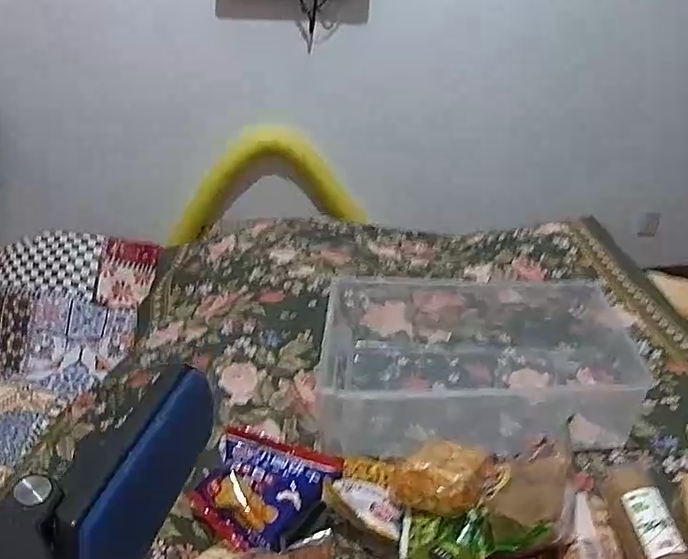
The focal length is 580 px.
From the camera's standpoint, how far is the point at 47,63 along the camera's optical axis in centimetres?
140.5

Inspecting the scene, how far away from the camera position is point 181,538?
36.3cm

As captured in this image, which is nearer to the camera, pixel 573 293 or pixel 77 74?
pixel 573 293

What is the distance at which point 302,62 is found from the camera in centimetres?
148.2

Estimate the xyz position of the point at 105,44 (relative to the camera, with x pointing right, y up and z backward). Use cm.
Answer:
(-69.0, 61.5, -140.5)

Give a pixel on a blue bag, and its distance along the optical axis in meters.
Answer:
(265,484), 0.376 meters

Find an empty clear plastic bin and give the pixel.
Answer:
(480, 367)

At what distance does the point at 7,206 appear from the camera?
5.168 feet

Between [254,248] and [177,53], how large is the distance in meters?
0.912

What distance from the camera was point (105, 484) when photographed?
0.275 ft

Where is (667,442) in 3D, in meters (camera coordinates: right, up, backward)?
(0.263, -0.146, -0.414)

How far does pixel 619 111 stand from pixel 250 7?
3.861ft

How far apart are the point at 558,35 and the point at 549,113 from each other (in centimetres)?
24.2

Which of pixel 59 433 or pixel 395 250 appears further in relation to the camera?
pixel 395 250

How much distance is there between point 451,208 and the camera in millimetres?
1719

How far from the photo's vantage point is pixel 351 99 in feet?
5.052

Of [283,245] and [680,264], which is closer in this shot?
[283,245]

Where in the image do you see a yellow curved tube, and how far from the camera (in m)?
(266, 146), 1.551 m

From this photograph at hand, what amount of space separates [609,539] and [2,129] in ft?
5.806

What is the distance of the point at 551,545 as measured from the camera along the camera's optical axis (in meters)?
0.319
